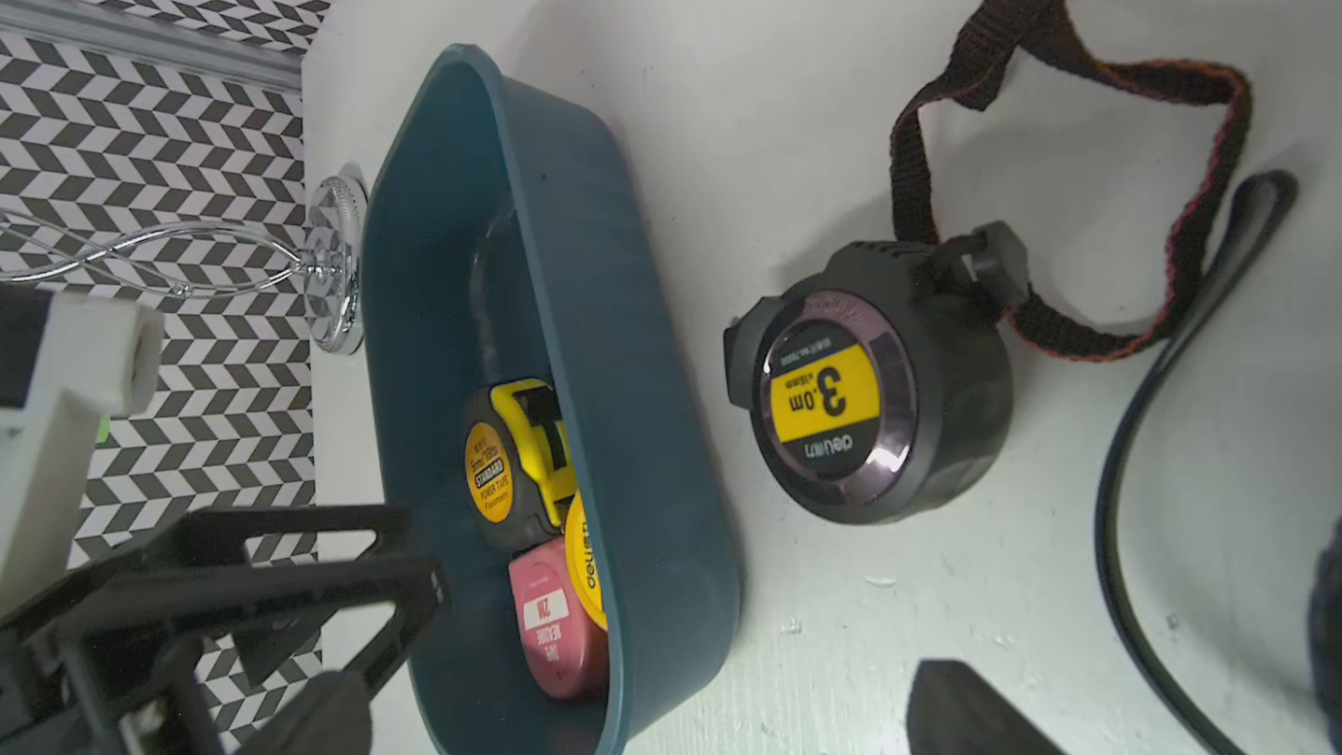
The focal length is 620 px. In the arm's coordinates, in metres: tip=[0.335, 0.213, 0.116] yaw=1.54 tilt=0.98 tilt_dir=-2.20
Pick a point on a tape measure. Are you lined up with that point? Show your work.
Tape measure: pixel (516, 442)
Going straight down, the gripper lands at: (922, 538)
Error right in the image ≈ -0.147 m
Error up in the image ≈ 0.007 m
Image right, in the arm's axes = (cos(yaw), sin(yaw)) = (cos(1.54), sin(1.54)) = (0.031, 1.000)
Image up, in the arm's axes = (-sin(yaw), cos(yaw)) = (-1.000, 0.031)
Move = error right × image right + error up × image up = -0.147 × (0.031, 1.000) + 0.007 × (-1.000, 0.031) = (-0.012, -0.147) m
Goal = tip + move = (0.335, 0.213) + (-0.012, -0.147) = (0.323, 0.066) m
Length of the move = √((-0.012)² + (-0.147)²) = 0.147 m
Lined up (within 0.02 m)? 0.147 ≥ 0.02, so no
